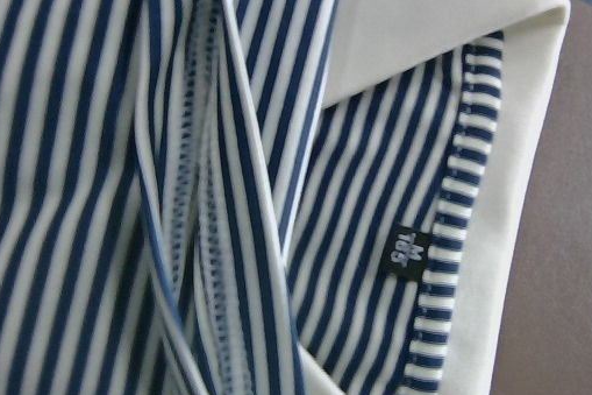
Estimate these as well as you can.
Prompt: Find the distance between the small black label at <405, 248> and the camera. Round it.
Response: 6 inches

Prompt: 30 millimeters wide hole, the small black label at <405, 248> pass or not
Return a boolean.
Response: True

